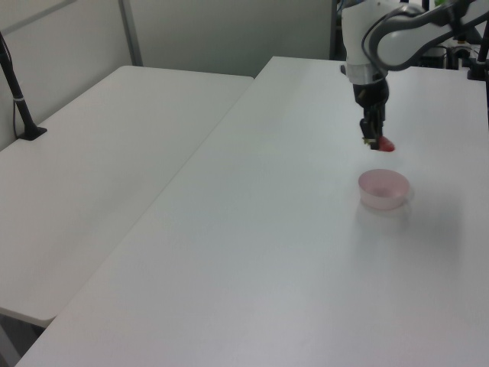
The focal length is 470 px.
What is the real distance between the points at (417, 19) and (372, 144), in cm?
34.6
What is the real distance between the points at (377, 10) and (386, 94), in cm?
19.8
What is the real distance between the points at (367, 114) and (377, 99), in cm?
4.2
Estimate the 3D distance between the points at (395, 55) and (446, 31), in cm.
9.6
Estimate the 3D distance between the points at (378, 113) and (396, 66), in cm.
19.8
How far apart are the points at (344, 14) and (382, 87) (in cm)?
18.7
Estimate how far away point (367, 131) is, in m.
1.10
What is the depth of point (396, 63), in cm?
90.8
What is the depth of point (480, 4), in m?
0.82
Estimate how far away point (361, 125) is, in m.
1.09
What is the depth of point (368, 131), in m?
1.10
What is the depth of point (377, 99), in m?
1.07
